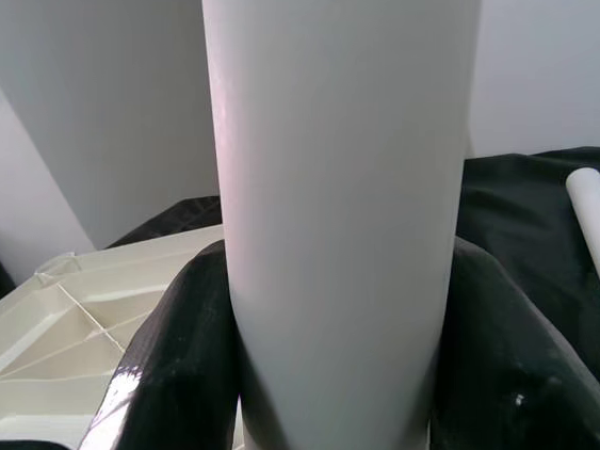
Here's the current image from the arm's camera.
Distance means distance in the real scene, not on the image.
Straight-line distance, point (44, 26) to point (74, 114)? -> 17.1 cm
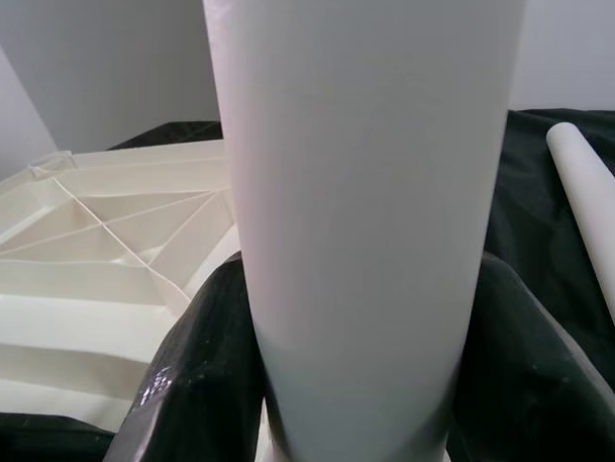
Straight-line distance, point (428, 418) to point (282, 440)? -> 2.6 cm
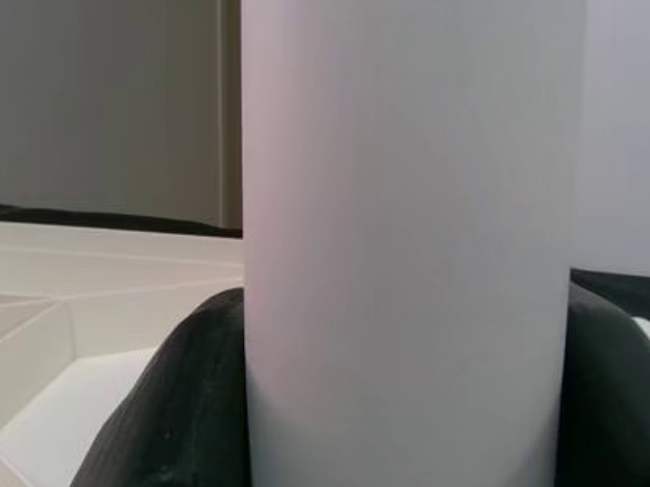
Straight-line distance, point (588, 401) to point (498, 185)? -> 2.3 cm
